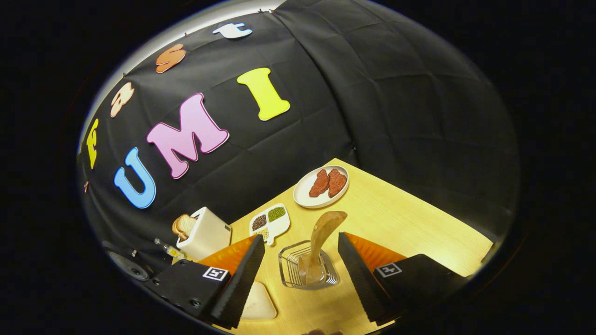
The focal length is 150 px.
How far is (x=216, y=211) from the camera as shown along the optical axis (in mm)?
638

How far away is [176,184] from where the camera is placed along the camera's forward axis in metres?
0.533

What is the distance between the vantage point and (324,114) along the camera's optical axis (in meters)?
0.762

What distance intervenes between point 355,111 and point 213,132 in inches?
29.10

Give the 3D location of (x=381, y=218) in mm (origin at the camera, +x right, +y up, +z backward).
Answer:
(194, -127, -299)

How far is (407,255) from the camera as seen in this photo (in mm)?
185

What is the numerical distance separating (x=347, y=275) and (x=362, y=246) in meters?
0.205

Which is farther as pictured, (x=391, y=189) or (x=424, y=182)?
(x=424, y=182)

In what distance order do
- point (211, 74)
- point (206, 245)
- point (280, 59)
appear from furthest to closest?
point (280, 59) > point (211, 74) > point (206, 245)

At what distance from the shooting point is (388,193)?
0.351 m

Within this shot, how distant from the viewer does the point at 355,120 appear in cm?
76.2

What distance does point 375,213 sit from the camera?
32.0 centimetres

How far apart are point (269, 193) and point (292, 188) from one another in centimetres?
17.3

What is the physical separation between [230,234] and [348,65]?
42.69 inches

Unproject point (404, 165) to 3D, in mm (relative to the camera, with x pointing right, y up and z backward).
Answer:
(595, 34, -687)

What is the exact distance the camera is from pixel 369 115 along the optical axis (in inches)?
27.02

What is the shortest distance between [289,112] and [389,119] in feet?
1.689

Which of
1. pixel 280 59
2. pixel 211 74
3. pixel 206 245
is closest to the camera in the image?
pixel 206 245

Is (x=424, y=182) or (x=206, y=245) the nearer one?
(x=206, y=245)

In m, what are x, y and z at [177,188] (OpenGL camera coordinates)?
(-0.594, -0.097, -0.537)

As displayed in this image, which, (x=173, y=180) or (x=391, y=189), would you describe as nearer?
(x=391, y=189)

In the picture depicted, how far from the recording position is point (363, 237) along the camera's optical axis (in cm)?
28.1

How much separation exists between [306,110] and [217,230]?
2.444ft
